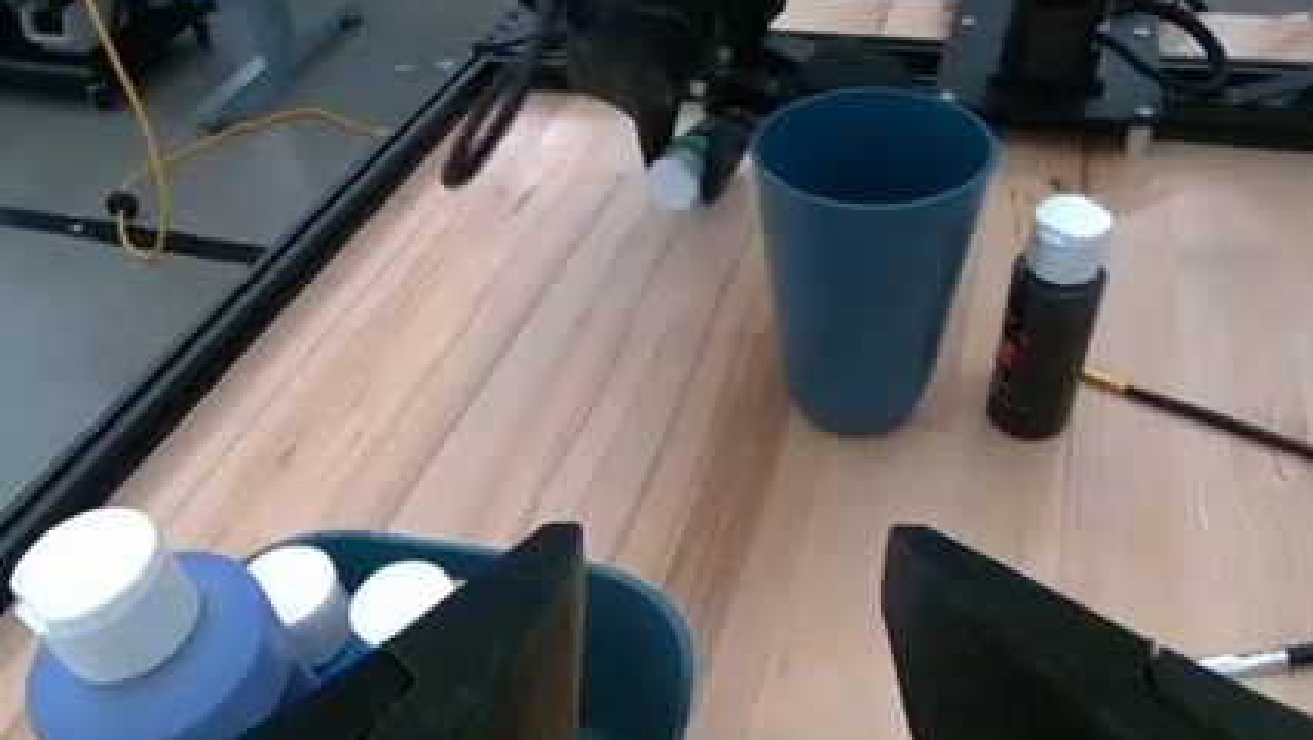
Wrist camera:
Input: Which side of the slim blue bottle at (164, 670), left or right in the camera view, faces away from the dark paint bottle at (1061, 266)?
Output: left
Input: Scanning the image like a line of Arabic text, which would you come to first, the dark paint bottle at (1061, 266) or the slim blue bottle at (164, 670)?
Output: the dark paint bottle
